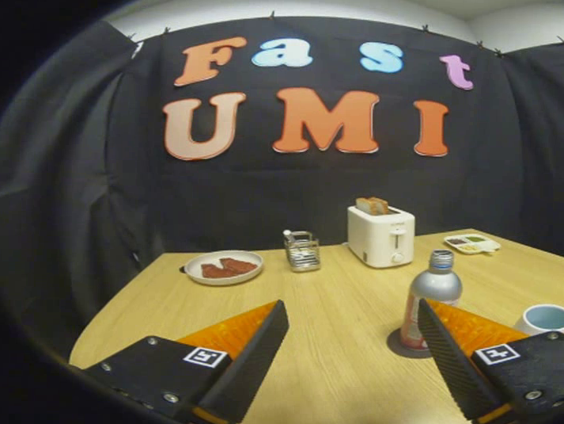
### distance from camera to the bottle at pixel (x=433, y=292)?
Somewhere near 23.9 centimetres.

### Straight-line distance, the cup at pixel (x=545, y=319) to the spot at pixel (x=273, y=166)?
Straight line: 80.0 centimetres.

### The cup at pixel (x=545, y=319) vs the spot at pixel (x=142, y=135): is the first one nearer the camera? Reply YES or NO.
YES.

### Is the spot at pixel (x=273, y=166) farther from the camera than the spot at pixel (x=372, y=232)? Reply YES or NO.
YES.

### What's the depth to the spot at pixel (x=389, y=326)?
I'd estimate 35.8 centimetres.

### At what distance from the camera does the spot at pixel (x=403, y=142) appear?
Somewhere near 77.9 centimetres.

